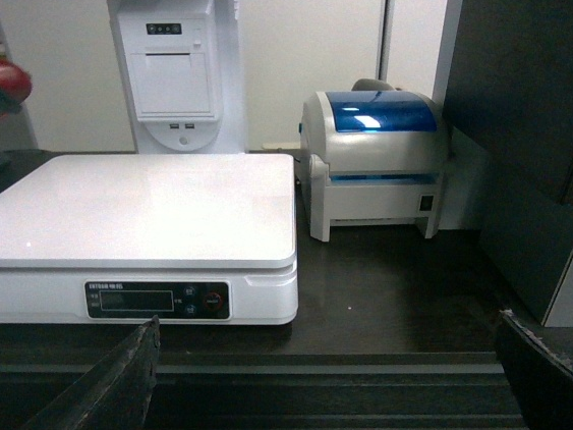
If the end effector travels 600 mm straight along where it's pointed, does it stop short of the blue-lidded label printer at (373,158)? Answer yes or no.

No.

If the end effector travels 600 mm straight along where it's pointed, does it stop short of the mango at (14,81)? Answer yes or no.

No.

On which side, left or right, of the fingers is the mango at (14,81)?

Left.

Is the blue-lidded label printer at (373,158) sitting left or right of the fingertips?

Right.

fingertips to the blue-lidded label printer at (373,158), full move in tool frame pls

Right 92 mm, down 96 mm, forward 407 mm.

